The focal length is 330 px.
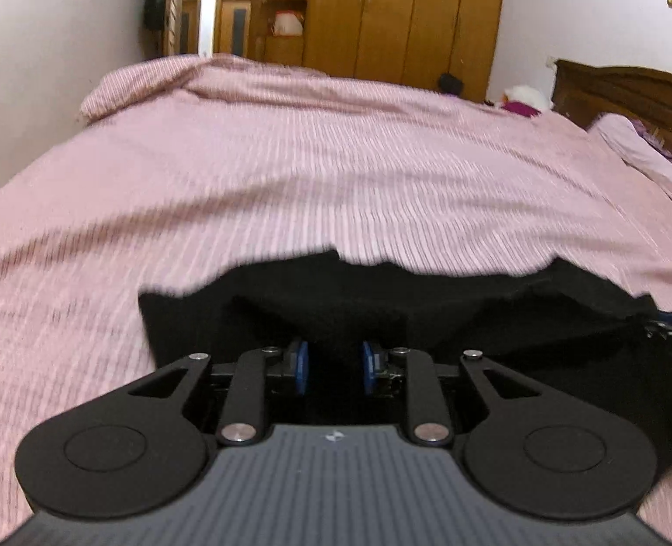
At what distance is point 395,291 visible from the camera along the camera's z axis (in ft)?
0.790

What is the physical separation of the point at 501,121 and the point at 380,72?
5.683 ft

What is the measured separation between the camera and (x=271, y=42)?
7.267 ft

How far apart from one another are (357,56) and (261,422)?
2789 millimetres

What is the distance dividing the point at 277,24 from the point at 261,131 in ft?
8.046

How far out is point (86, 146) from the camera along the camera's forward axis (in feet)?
1.457

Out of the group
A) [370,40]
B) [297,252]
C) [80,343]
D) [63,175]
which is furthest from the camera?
[370,40]

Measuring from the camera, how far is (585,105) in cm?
125.4

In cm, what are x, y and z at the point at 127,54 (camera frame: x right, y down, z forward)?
(-165.0, -170.3, 174.1)

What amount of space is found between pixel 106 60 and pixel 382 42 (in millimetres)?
2141

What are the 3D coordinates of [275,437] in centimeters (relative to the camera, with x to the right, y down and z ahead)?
(-1.2, 3.4, 6.0)

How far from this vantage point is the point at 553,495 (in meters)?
0.037

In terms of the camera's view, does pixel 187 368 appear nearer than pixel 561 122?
Yes

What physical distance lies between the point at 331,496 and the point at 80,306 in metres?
0.231

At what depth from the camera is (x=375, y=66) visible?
227.6cm

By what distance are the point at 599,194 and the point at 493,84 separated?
2467mm

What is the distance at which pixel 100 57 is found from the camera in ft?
4.653

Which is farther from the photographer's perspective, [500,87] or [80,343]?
[500,87]

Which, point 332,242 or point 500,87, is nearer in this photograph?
point 332,242

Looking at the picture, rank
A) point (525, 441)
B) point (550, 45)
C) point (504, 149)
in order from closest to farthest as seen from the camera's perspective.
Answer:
point (525, 441), point (504, 149), point (550, 45)

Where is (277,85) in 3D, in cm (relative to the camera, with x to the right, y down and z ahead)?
(-15.5, -49.0, 74.7)

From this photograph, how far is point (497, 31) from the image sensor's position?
2061 millimetres

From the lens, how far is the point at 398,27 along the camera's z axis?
81.19 inches
